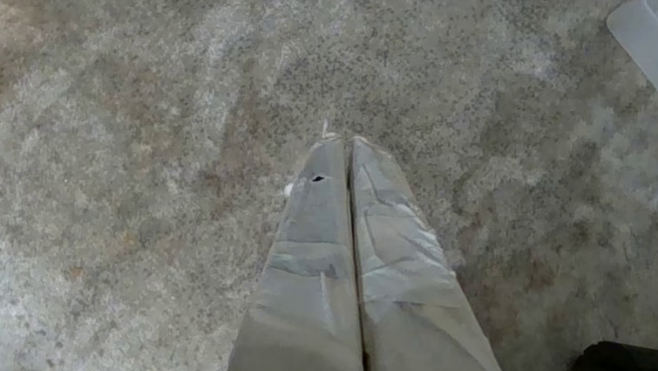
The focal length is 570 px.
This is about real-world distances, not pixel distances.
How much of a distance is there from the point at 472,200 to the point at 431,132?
81 millimetres

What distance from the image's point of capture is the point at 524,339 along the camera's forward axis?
1.944 feet

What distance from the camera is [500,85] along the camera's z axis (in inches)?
22.82

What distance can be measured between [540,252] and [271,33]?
35.2 centimetres

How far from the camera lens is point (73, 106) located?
1.772 feet

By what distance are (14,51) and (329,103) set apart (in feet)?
1.037

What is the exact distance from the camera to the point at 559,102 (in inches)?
23.07

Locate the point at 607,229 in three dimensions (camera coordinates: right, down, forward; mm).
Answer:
(285, 45, 596)

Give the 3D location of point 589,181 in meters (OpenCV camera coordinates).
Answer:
(0.265, -0.004, 0.592)

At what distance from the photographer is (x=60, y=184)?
542 mm

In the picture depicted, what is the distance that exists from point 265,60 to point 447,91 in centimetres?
18.5

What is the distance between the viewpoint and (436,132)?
0.575 metres

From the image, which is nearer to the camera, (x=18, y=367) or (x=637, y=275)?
(x=18, y=367)

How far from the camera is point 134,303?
0.553 m

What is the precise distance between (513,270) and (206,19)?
40.1 centimetres

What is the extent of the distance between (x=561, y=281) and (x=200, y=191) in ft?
1.246

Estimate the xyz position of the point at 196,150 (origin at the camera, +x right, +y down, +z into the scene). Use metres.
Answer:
(-0.133, -0.034, 0.553)

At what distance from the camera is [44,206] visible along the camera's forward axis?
21.30 inches

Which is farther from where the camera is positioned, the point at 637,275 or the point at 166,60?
the point at 637,275

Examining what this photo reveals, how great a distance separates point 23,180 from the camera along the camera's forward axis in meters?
0.538
